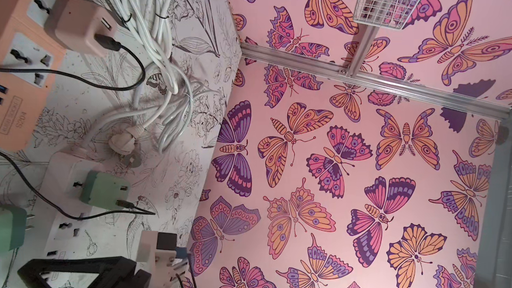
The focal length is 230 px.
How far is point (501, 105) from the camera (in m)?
0.78
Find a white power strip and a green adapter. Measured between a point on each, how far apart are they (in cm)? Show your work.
White power strip: at (51, 240), depth: about 27.9 cm
Green adapter: at (106, 188), depth: about 30.1 cm
Gap in the image plane: about 7.7 cm
Depth gap = 30.1 - 27.9 = 2.2 cm
Distance = sqrt(gap in the image plane^2 + depth gap^2) = sqrt(7.7^2 + 2.2^2) = 8.0 cm
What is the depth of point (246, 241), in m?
0.80
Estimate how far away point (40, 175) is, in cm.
27.7
